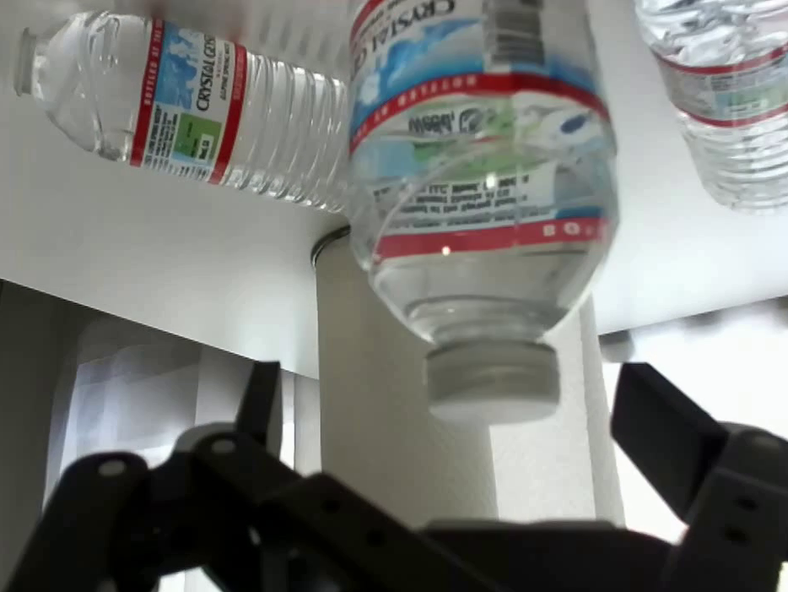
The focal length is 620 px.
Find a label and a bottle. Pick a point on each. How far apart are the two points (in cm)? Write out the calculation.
Label: at (196, 64), depth ≈ 25.9 cm
Bottle: at (751, 51), depth ≈ 20.9 cm
Gap in the image plane ≈ 19.9 cm
Depth gap = 25.9 − 20.9 = 5.0 cm
Total distance = √(gap in the image plane² + depth gap²) = √(19.9² + 5.0²) = 20.5 cm
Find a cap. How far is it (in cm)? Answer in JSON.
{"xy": [13, 43], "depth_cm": 25.0}
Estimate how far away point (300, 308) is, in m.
0.61
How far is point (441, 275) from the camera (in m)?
0.15
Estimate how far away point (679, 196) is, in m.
0.43
